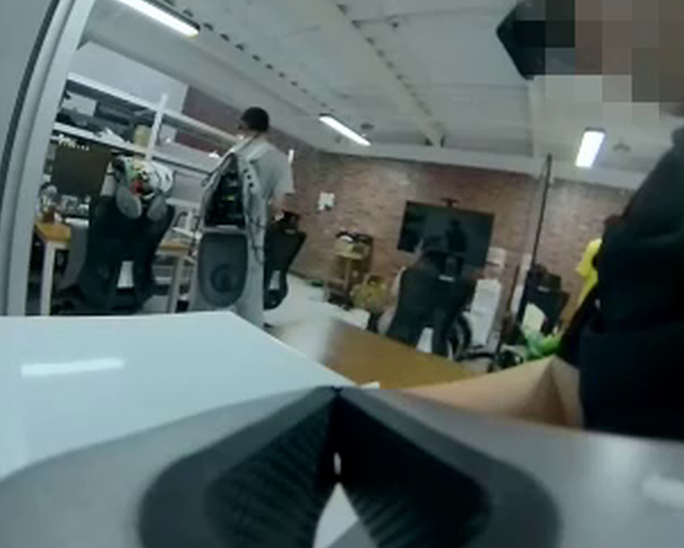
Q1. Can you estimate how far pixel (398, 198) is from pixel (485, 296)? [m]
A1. They're about 1.666 m apart.

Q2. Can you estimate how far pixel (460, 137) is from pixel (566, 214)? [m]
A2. They're about 1.719 m apart.

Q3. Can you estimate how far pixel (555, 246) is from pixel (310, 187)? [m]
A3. They're about 3.363 m apart.

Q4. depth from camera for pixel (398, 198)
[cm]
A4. That's 446.0 cm.

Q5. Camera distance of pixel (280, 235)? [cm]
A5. 245.2 cm or so.

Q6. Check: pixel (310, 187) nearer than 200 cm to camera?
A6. No.

